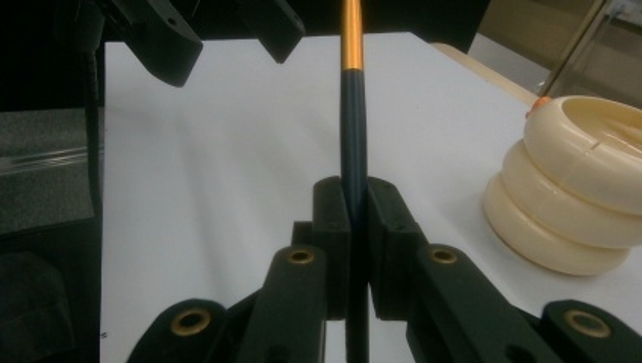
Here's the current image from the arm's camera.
(1) Where along the depth axis is the spot at pixel (x=527, y=224), counting from the camera? Roughly is fine.
Solution: 230 millimetres
(2) What is the distance between the camera and the spot at pixel (x=577, y=142)? Roughly is fine.
Solution: 192 millimetres
(3) Which lies at a shorter distance from the camera: the holder at (x=576, y=188) or the spot at pixel (x=526, y=55)?
Solution: the holder at (x=576, y=188)
